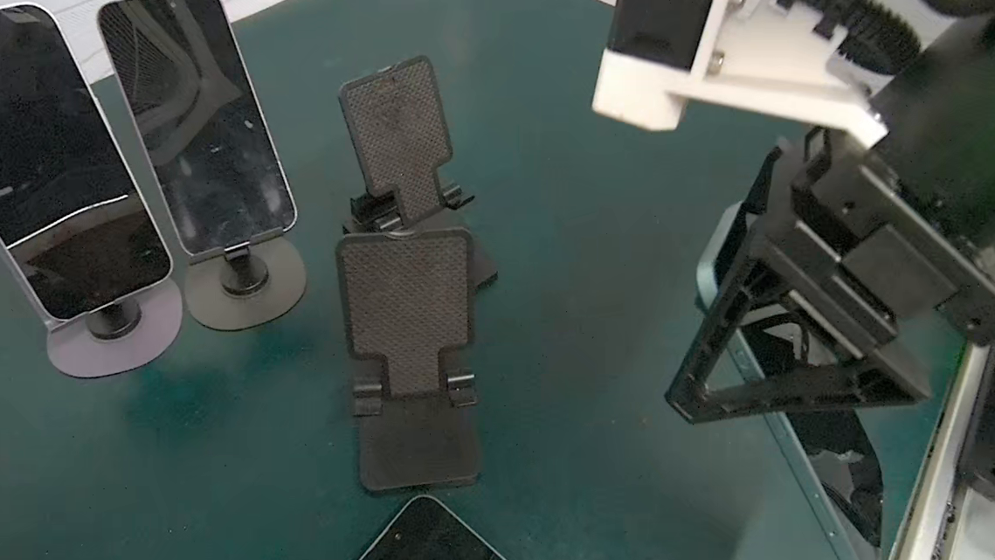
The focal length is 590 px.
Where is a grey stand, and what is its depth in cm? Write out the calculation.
Location: (243, 286)
Opposite edges: (187, 306), (304, 267)
Span in pixels = √((304 - 187)² + (306 - 267)²) = 123 px
Actual span ≈ 8.3 cm
Depth = focal length · actual span / span in pixels = 590 · 8.3 / 123 = 39.8 cm
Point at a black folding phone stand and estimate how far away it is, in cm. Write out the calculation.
Location: (406, 289)
Opposite edges: (403, 233), (420, 486)
Span in pixels = √((420 - 403)² + (486 - 233)²) = 254 px
Actual span ≈ 13.7 cm
Depth = focal length · actual span / span in pixels = 590 · 13.7 / 254 = 31.8 cm
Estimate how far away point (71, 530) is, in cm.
31.6
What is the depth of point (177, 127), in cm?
34.9
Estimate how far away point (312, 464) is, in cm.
34.6
